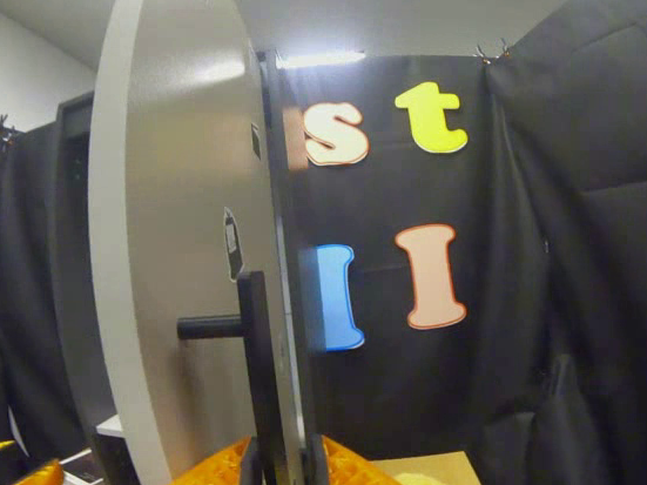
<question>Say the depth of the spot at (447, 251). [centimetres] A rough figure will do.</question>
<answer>Its depth is about 94 centimetres.</answer>
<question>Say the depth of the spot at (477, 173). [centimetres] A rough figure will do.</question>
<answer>Its depth is about 96 centimetres.</answer>
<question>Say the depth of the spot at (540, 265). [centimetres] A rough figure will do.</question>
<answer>Its depth is about 84 centimetres.</answer>
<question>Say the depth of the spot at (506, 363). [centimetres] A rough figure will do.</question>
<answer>Its depth is about 85 centimetres.</answer>
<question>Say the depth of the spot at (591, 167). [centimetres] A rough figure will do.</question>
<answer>Its depth is about 65 centimetres.</answer>
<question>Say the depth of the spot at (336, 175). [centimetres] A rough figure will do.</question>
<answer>Its depth is about 98 centimetres.</answer>
